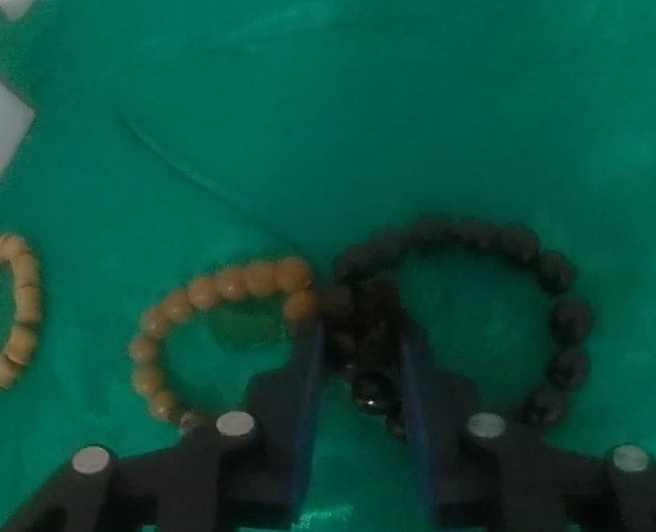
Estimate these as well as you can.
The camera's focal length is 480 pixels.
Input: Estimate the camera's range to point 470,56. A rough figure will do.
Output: Approximately 15 centimetres.
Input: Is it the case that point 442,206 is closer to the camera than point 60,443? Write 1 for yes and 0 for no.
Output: 1
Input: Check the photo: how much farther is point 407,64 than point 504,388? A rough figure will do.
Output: 4 centimetres behind.
